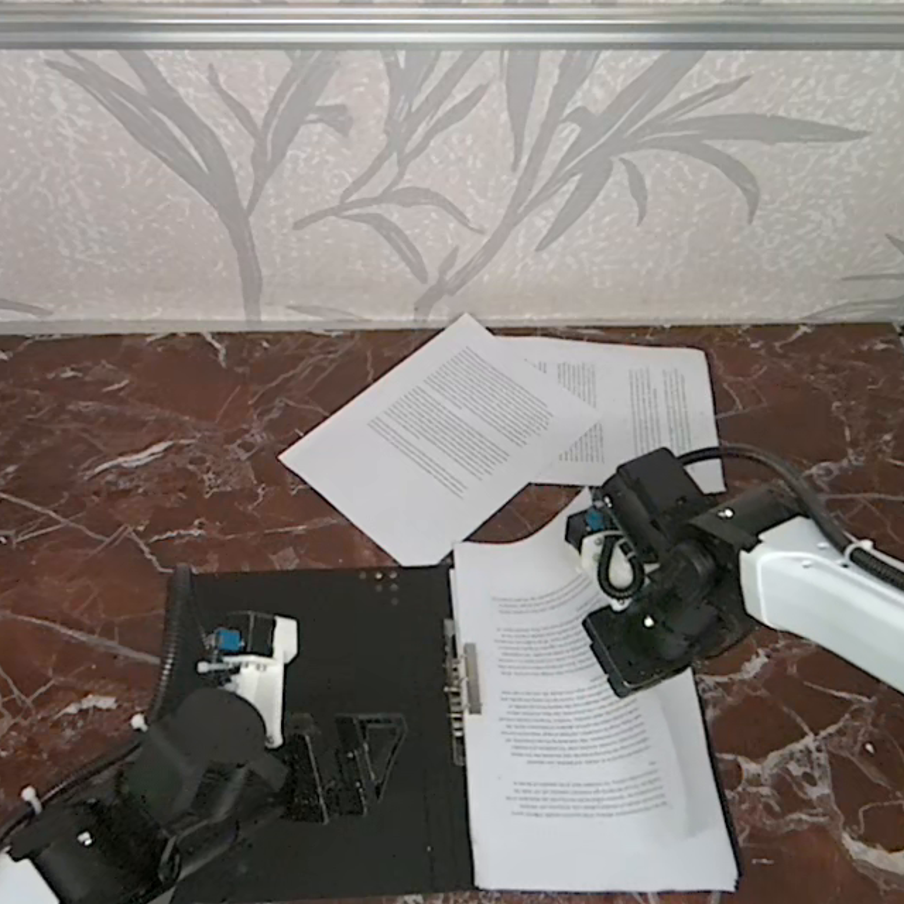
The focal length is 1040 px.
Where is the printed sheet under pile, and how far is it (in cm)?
(438, 449), 112.4 cm
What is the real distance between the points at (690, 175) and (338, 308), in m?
0.429
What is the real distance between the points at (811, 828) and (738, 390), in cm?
49.0
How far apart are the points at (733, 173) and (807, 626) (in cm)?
65.3
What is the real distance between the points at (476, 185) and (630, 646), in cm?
54.9
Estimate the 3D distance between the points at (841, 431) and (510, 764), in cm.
54.9
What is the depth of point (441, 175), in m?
1.124
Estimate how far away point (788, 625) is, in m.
0.629
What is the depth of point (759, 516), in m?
0.663
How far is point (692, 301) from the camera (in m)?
1.266
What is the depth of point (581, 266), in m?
1.218
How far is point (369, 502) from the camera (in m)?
1.079
